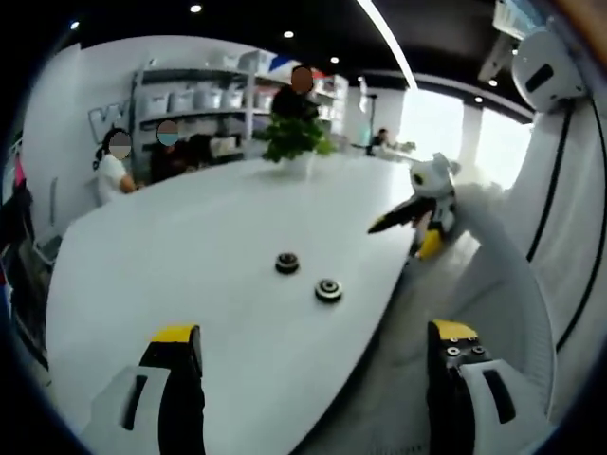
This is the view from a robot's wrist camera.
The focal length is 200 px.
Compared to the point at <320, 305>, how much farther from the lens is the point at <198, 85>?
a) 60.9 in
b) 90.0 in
a
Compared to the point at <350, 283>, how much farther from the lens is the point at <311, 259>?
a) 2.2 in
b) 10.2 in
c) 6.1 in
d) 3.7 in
a
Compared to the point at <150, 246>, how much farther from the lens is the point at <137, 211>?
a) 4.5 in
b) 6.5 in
b
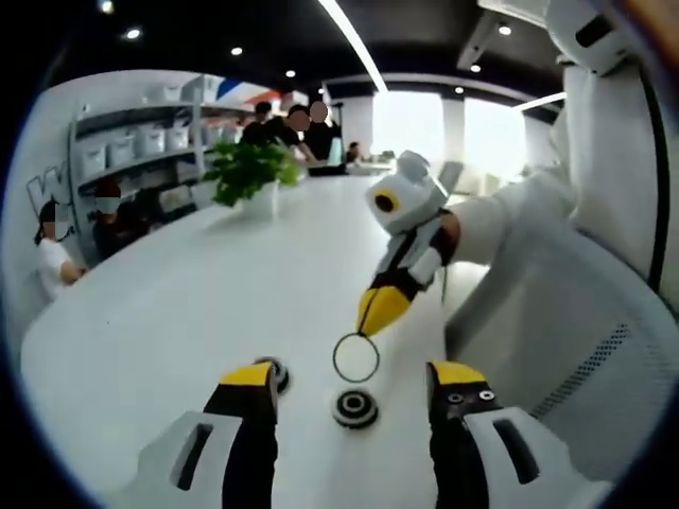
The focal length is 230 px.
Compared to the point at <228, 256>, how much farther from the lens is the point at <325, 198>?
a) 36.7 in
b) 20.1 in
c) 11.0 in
b
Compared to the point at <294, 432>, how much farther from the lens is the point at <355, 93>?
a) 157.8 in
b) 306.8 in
a
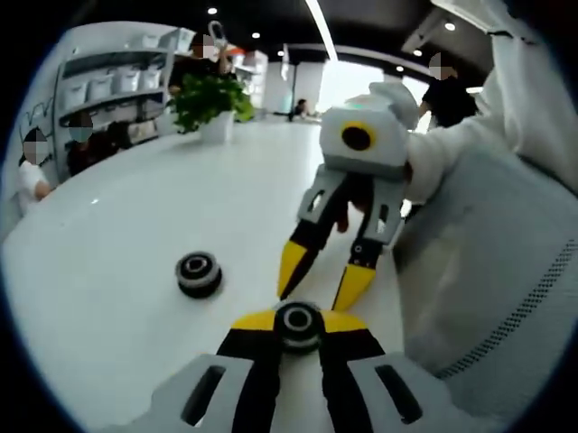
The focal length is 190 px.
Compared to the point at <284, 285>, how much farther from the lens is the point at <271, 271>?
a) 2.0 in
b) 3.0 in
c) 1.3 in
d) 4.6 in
c
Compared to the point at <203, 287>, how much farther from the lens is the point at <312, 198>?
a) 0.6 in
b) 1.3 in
b
